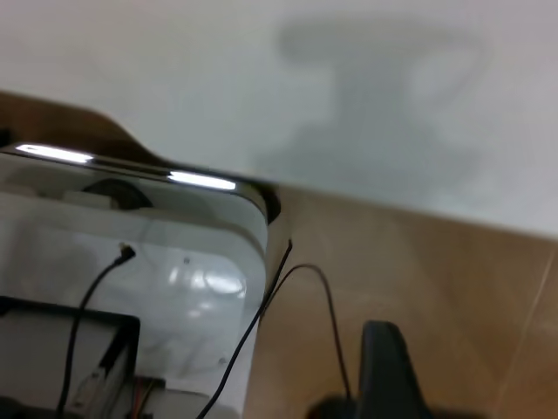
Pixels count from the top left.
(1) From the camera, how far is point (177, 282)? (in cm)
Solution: Depth: 56.5 cm.
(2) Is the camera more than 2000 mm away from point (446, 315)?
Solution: no
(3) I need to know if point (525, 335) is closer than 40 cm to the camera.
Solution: no
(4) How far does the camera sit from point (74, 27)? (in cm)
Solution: Looks like 36.9 cm.
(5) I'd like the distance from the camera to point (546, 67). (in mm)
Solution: Looks like 378 mm.
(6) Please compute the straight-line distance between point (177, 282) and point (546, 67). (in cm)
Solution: I'd say 39.1 cm.
